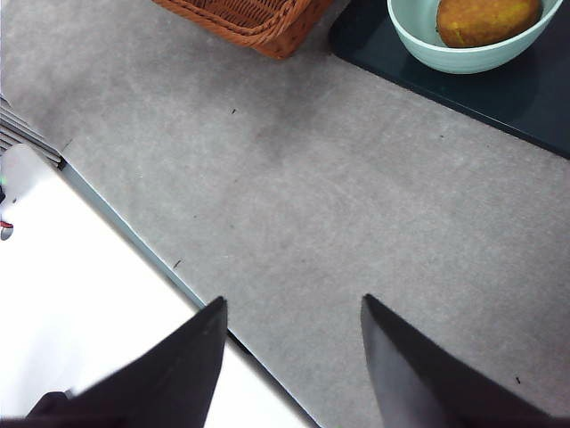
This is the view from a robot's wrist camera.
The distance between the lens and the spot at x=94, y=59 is 0.500 metres.
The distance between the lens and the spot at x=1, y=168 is 0.486 metres.
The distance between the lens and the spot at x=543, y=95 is 0.301 metres.
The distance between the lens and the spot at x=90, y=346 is 0.356 metres.
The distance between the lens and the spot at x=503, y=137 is 0.304 metres.
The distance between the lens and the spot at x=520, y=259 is 0.272 metres.
